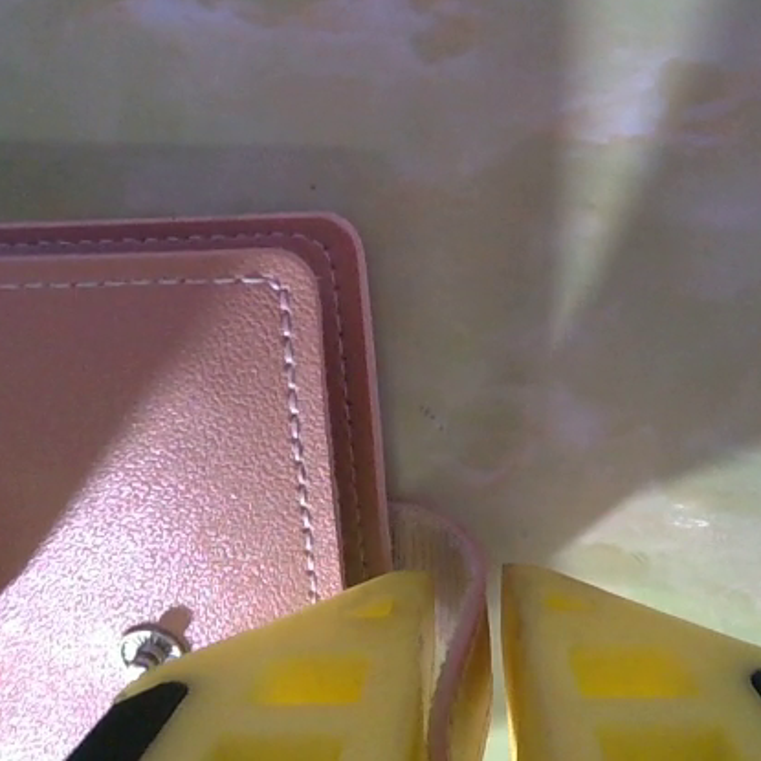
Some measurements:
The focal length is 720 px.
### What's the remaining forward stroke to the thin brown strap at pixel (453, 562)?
0.7 cm from the fingertips.

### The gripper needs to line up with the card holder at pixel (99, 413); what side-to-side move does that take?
For the card holder at pixel (99, 413): 4.3 cm left.

